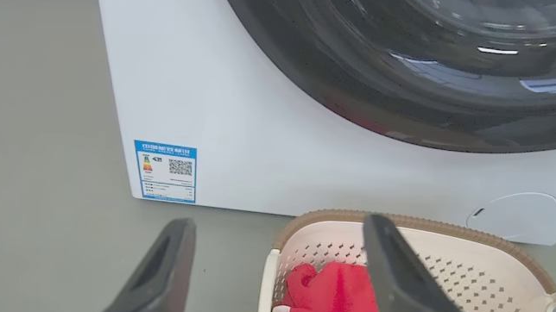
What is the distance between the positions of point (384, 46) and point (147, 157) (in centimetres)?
27.7

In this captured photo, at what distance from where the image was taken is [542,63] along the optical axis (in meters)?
0.325

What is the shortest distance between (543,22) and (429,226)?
8.21 inches

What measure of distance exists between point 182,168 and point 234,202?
0.280ft

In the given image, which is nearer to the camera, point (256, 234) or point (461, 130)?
point (461, 130)

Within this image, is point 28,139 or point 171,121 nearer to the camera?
point 171,121

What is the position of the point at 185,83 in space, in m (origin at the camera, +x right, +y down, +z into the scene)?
(-0.083, -0.065, 0.376)

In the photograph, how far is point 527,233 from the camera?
0.564 m

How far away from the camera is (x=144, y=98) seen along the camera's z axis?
1.295ft

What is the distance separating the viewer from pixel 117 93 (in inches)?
15.47

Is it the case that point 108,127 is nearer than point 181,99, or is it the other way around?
point 181,99

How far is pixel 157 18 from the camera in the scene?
325mm

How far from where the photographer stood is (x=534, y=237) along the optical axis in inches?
22.50

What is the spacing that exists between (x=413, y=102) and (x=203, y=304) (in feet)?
1.041

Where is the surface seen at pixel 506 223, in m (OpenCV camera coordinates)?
(0.301, 0.089, 0.544)

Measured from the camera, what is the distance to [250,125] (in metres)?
0.415

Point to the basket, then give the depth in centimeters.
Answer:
(501, 282), 42.0 centimeters

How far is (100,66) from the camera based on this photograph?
687mm
